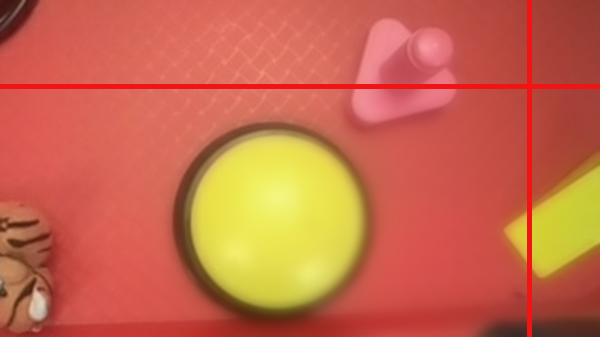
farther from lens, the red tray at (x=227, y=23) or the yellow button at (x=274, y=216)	the red tray
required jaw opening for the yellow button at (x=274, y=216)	0.080 metres
